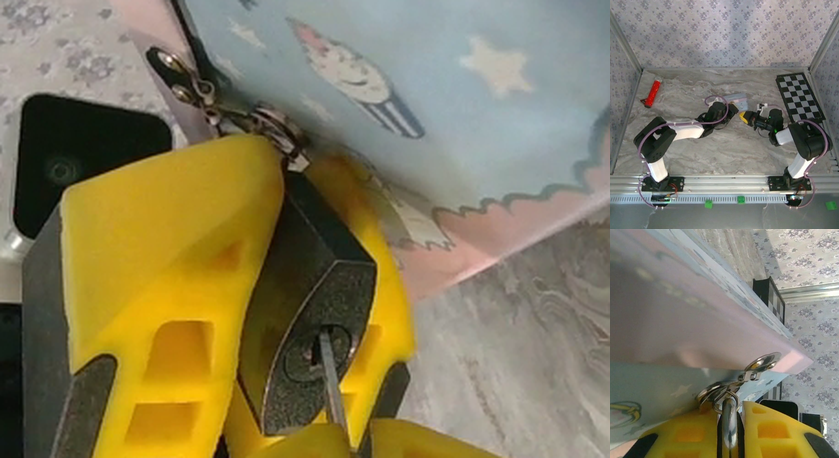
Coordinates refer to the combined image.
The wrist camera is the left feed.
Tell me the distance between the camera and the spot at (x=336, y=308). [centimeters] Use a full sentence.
The spot at (x=336, y=308) appears at a camera distance of 10.6 centimetres.
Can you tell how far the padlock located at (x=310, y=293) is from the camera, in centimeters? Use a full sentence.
By my estimate, the padlock located at (x=310, y=293) is 10.3 centimetres from the camera.
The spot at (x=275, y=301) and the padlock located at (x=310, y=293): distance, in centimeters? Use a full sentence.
Measured in 3D, the distance from the spot at (x=275, y=301) to the padlock located at (x=310, y=293) is 0.9 centimetres.
